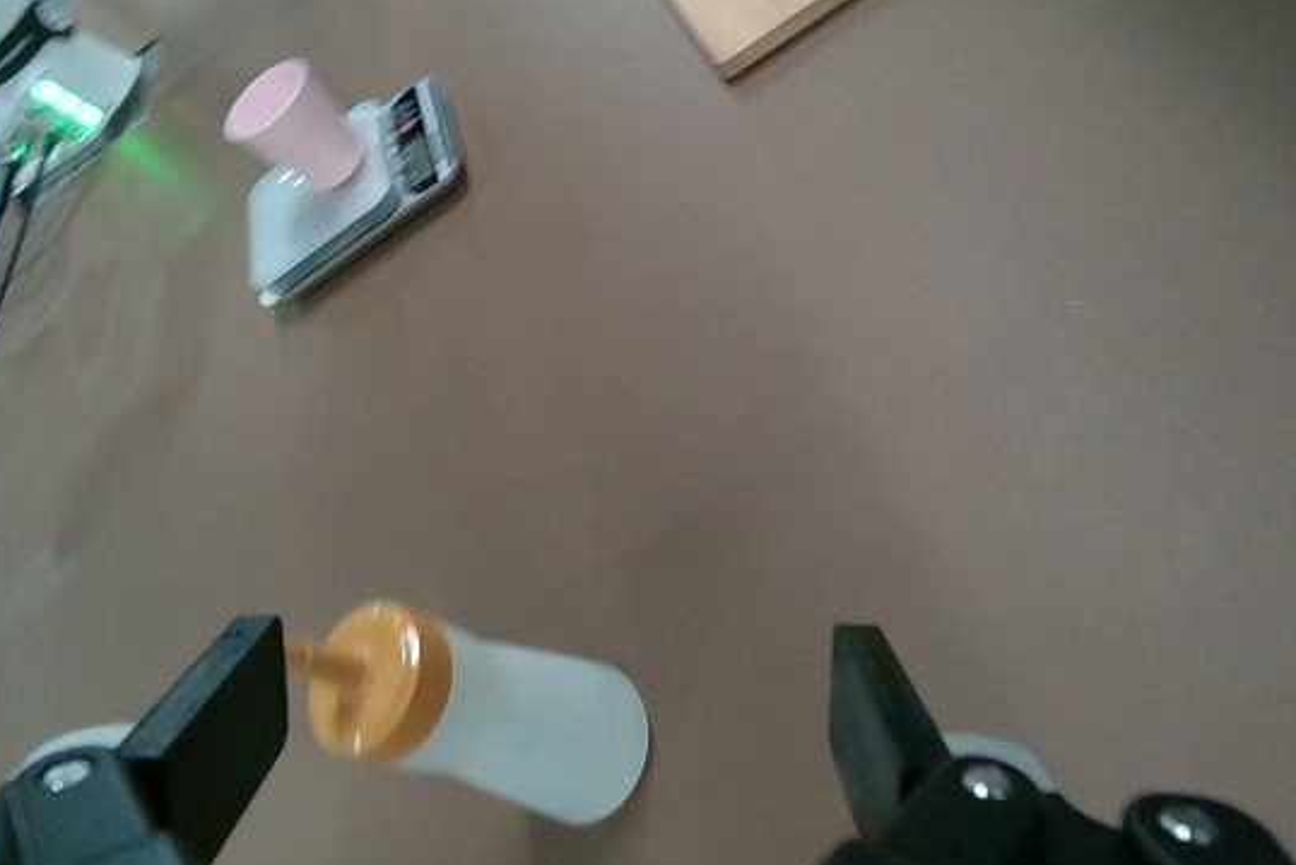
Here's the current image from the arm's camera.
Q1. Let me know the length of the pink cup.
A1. 10.2 centimetres

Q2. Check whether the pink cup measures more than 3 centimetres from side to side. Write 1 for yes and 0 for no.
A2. 1

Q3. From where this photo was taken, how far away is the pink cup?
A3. 68.5 centimetres

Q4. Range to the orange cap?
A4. 31.6 centimetres

